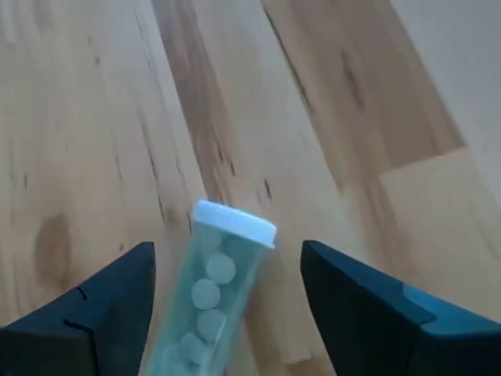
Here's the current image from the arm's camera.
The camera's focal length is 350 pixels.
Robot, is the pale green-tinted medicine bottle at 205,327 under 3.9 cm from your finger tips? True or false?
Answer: True
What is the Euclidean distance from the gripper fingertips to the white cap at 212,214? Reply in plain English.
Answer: The separation between the fingertips and the white cap at 212,214 measures 0.6 in.
